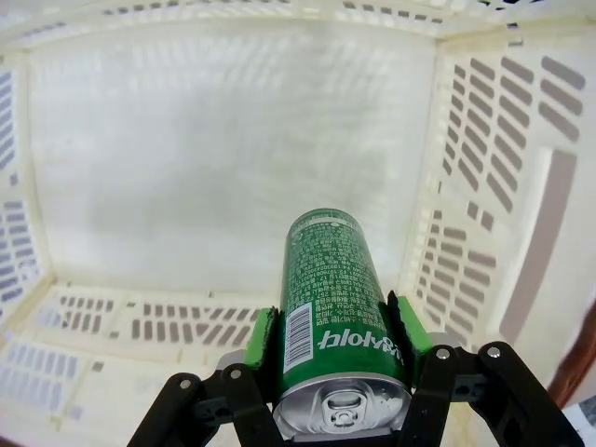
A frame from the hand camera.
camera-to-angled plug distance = not in the image
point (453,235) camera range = 22 cm
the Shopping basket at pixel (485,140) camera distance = 18 cm
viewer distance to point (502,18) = 12 cm
